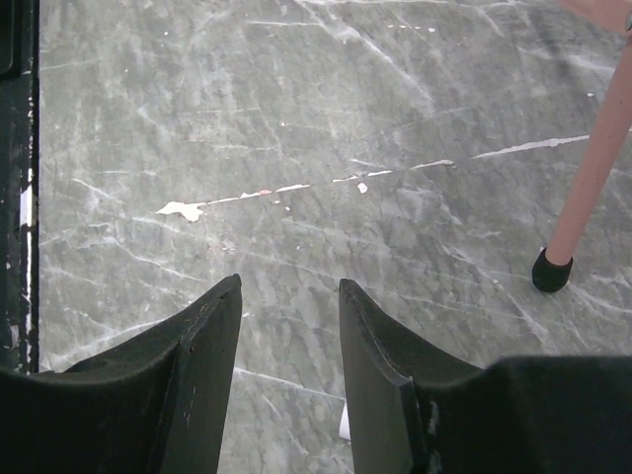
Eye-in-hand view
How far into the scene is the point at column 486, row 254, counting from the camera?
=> 28.0 cm
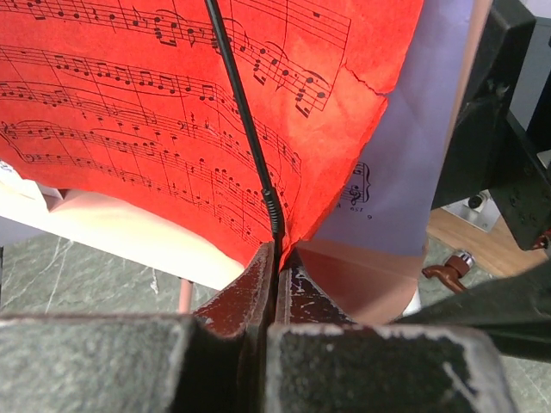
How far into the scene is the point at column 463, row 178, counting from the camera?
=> 17.3 cm
